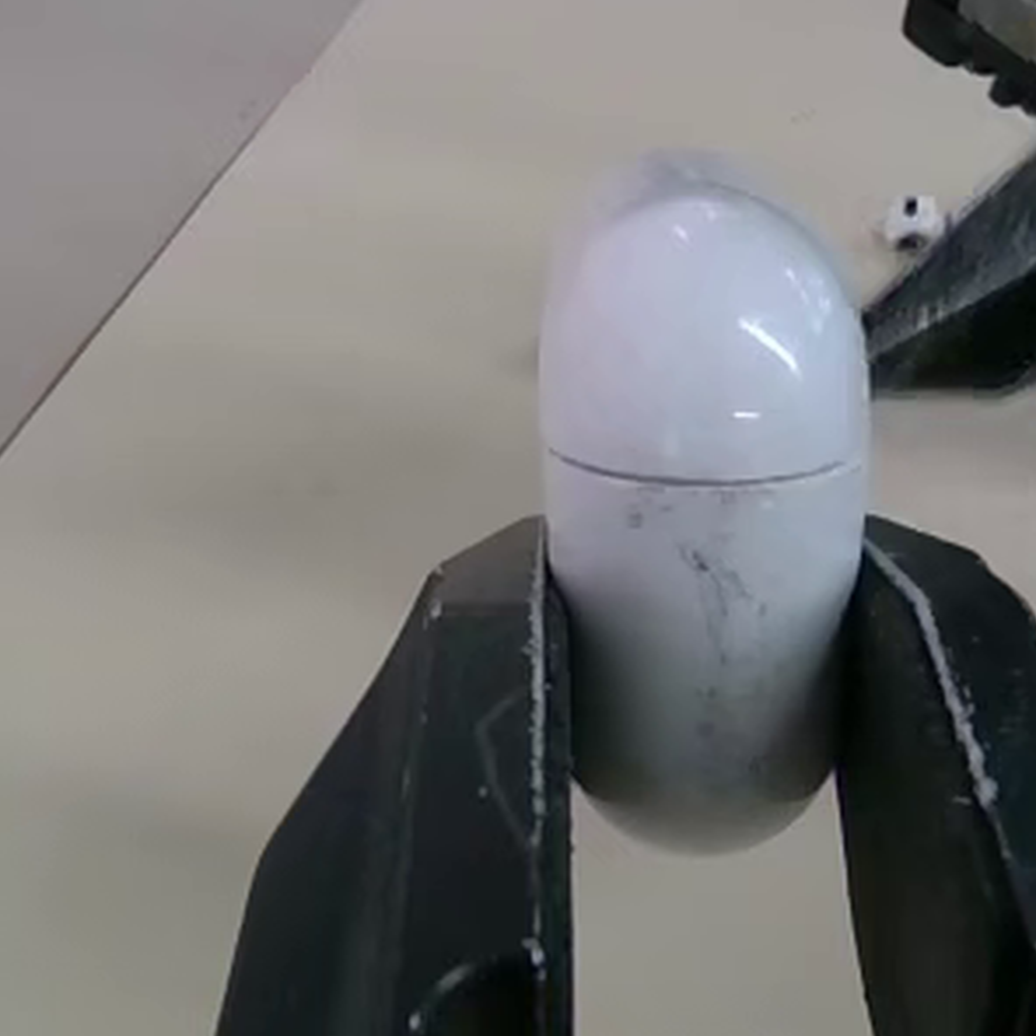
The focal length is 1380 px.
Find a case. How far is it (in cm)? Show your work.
Location: (701, 474)
Endpoints: (705, 183), (705, 848)
Apparent span = 848 - 183 = 665 px
Physical span ≈ 4.1 cm
Depth = focal length · physical span / apparent span = 1380 · 4.1 / 665 = 8.5 cm
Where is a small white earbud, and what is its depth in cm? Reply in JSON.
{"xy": [901, 215], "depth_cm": 35.4}
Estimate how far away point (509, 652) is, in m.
0.074
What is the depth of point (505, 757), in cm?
6.7
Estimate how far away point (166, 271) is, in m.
0.325
